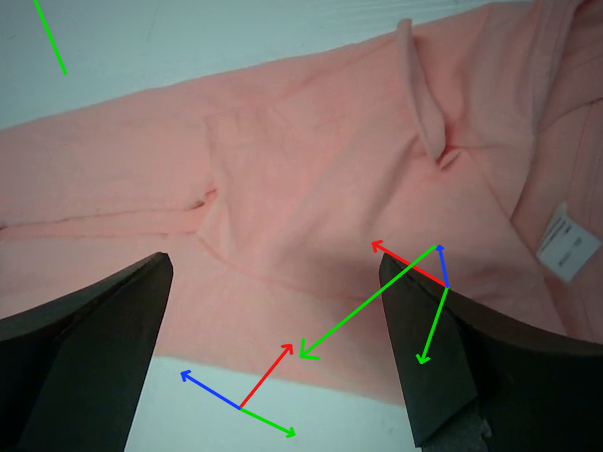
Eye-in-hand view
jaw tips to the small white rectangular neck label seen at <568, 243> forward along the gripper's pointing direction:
30 mm
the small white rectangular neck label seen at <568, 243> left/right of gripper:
Right
